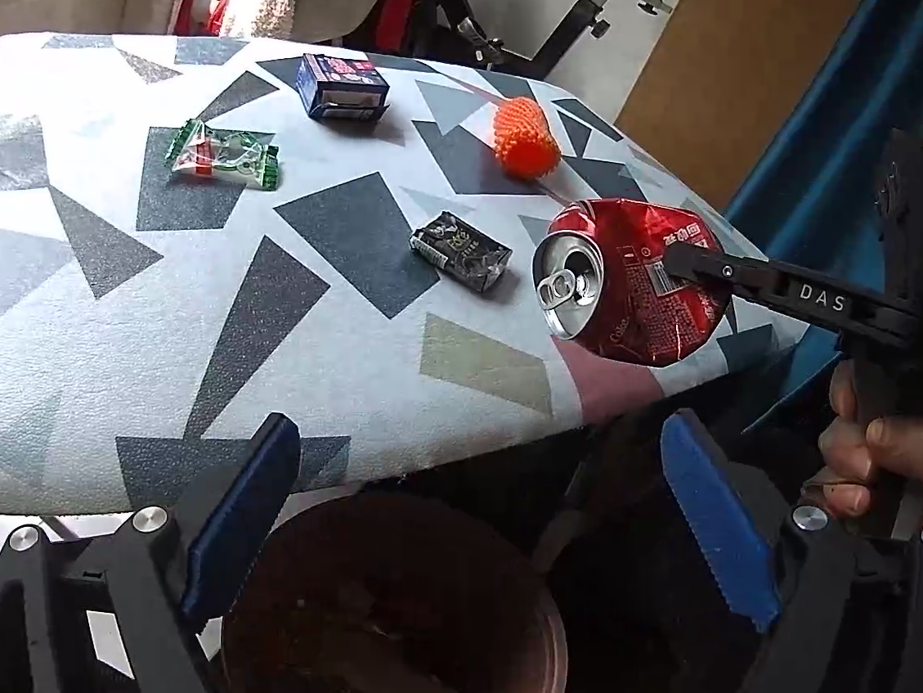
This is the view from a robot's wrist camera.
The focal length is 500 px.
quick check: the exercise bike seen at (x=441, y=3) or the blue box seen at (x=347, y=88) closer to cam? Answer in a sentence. Of the exercise bike seen at (x=441, y=3) and the blue box seen at (x=347, y=88), the one in front from the camera's view is the blue box.
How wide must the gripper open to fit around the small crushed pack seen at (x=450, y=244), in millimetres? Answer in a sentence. The estimated width of the small crushed pack seen at (x=450, y=244) is 66 mm.
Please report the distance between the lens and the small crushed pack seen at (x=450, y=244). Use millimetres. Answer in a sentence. The estimated depth of the small crushed pack seen at (x=450, y=244) from the camera is 363 mm.
